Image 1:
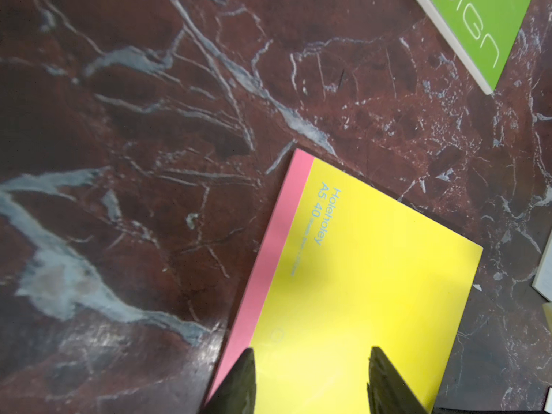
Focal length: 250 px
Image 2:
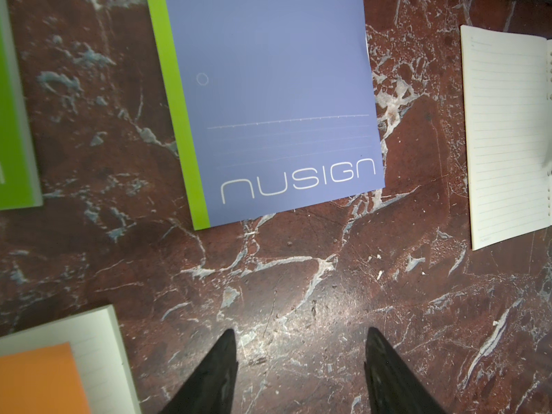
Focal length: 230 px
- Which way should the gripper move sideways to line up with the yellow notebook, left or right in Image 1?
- right
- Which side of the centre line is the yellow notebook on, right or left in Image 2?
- left
